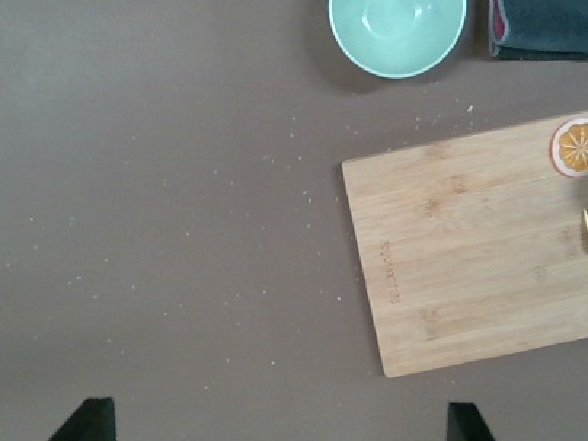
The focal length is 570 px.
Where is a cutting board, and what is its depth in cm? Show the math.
Pixel: (481, 267)
Edges: (504, 128), (549, 343)
Size in the image = √((549 − 504)² + (343 − 128)²) = 220 px
Physical size ≈ 23.7 cm
Depth = focal length × physical size ÷ size in the image = 570 × 23.7 ÷ 220 = 61.4 cm
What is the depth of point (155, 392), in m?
0.625
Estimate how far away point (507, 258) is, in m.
0.582
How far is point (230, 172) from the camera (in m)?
0.575
